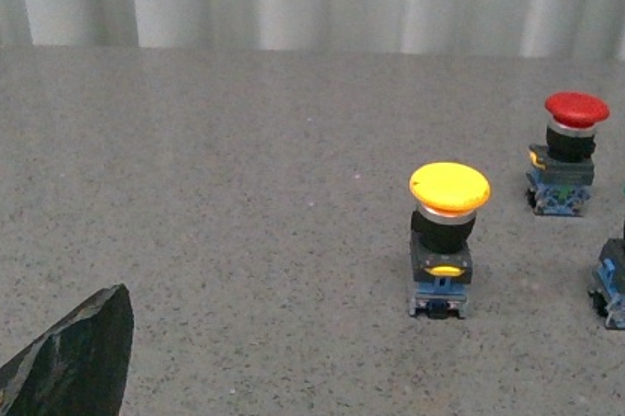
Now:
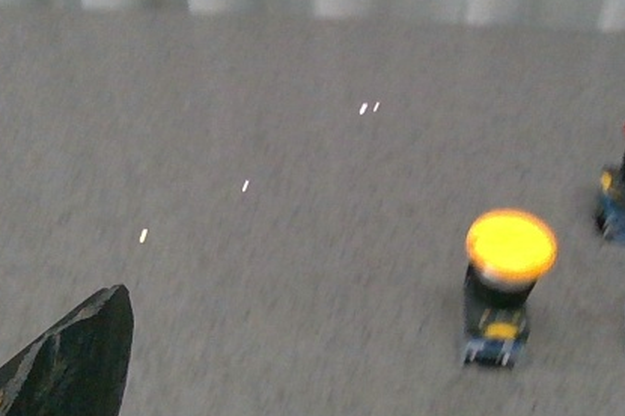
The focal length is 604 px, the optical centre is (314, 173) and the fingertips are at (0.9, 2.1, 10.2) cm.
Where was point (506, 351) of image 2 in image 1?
[453, 299]
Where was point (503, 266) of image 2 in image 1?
[443, 202]
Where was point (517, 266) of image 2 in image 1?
[456, 201]
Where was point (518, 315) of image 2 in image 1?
[460, 257]
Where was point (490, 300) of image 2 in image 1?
[434, 247]
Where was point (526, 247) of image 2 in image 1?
[463, 185]
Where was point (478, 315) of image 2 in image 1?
[423, 258]
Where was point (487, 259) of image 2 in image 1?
[428, 199]
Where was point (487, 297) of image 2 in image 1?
[431, 244]
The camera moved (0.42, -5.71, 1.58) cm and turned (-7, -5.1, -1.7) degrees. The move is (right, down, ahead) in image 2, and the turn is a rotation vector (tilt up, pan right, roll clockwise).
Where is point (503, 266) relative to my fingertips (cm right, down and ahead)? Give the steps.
In image 1: (443, 202)
Lens distortion: small
Without the rotation = (443, 202) rotated by (7, 5.1, 1.7) degrees = (501, 133)
Disparity in y = 133 - 266 = -133 px
Pixels from centre = 133 - 173 = -40 px
Depth = (focal length * move down - pixels from centre * move ahead) / disparity = (604 * (-5.71) - (-40) * 1.58) / (-133) = (-3448.84 - (-63.2)) / (-133) = -3385.64 / (-133) = 25.5 cm
Right of the camera = (x - centre x) * depth / focal length = (503 - 314) * 25.5 / 604 = 8.0 cm
Down from the camera = (y - centre y) * depth / focal length = (266 - 173) * 25.5 / 604 = 3.9 cm
Offset = (right, down, depth) - fingertips = (8.0, 3.9, 25.5) - (0.9, 2.1, 10.2) = (7.1, 1.8, 15.3) cm
Would closing now pinch that exact spot? no
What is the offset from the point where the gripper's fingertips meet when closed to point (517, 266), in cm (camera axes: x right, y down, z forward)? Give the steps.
In image 1: (456, 201)
Lens distortion: small
Without the rotation = (456, 201) rotated by (7, 5.1, 1.7) degrees = (515, 132)
Disparity in y = 132 - 266 = -134 px
Pixels from centre = 132 - 173 = -41 px
Depth = (focal length * move down - pixels from centre * move ahead) / disparity = (604 * (-5.71) - (-41) * 1.58) / (-134) = (-3448.84 - (-64.78)) / (-134) = -3384.06 / (-134) = 25.3 cm
Right of the camera = (x - centre x) * depth / focal length = (517 - 314) * 25.3 / 604 = 8.5 cm
Down from the camera = (y - centre y) * depth / focal length = (266 - 173) * 25.3 / 604 = 3.9 cm
Offset = (right, down, depth) - fingertips = (8.5, 3.9, 25.3) - (0.9, 2.1, 10.2) = (7.6, 1.8, 15.1) cm
Would closing now pinch that exact spot? no
